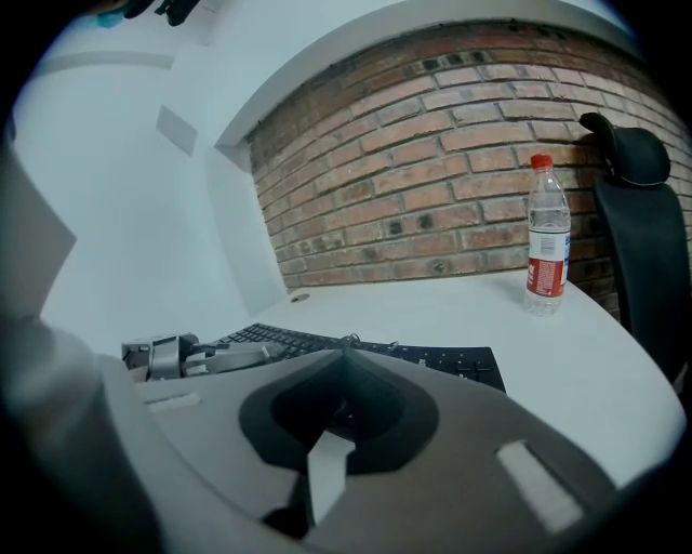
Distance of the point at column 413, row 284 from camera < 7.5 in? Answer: no
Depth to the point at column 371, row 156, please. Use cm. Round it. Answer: 40
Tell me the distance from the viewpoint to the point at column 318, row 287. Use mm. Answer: 633
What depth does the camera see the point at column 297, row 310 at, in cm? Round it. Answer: 48
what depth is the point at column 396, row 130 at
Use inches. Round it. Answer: 13
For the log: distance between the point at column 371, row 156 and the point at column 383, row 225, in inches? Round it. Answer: 8
